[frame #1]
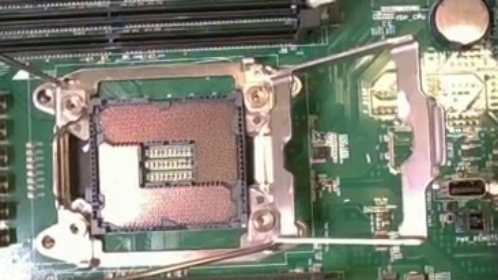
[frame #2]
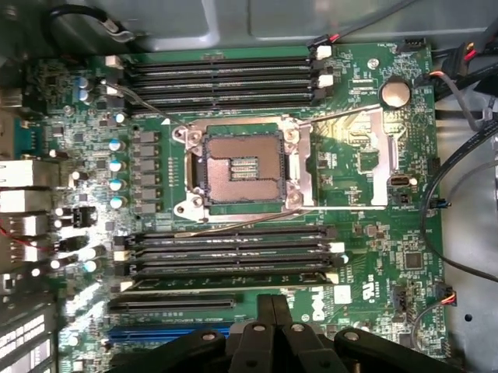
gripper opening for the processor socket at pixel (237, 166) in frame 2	0.057 m
